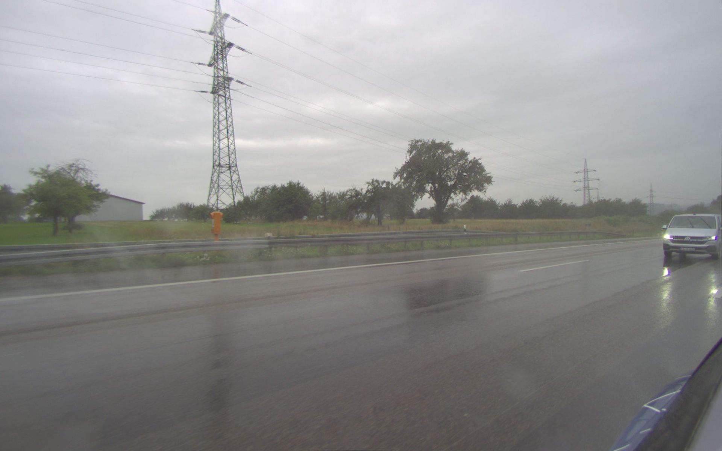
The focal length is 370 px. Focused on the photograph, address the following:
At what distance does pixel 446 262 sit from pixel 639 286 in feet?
18.8

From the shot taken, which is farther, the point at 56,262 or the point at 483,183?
the point at 483,183

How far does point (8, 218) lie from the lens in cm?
650

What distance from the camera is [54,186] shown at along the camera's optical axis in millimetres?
26179

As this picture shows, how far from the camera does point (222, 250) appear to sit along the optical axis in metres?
15.7

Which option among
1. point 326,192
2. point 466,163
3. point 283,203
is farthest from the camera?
point 326,192

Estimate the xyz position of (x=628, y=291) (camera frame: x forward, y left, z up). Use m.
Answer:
(7.92, -5.77, -1.43)

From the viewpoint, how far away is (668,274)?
1056 centimetres

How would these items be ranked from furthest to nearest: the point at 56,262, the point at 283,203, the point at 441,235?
the point at 283,203, the point at 441,235, the point at 56,262

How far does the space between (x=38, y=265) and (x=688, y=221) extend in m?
25.8

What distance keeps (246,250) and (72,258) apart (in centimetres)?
529

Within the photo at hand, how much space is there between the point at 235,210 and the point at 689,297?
74.8m

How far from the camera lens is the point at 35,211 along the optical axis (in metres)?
29.2

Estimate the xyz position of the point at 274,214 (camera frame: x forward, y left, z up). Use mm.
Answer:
(62645, 13760, 1068)

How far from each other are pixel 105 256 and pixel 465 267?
11.1 metres

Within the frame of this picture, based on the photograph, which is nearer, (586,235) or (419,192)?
(586,235)

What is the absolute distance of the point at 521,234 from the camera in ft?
90.9

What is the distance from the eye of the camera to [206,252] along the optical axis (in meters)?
15.6

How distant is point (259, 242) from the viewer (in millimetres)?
14565

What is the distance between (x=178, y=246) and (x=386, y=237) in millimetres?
9912

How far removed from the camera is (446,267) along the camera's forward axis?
11.6 m

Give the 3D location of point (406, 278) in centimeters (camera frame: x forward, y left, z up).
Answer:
(959, -130, -142)

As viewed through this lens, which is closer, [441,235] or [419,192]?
[441,235]
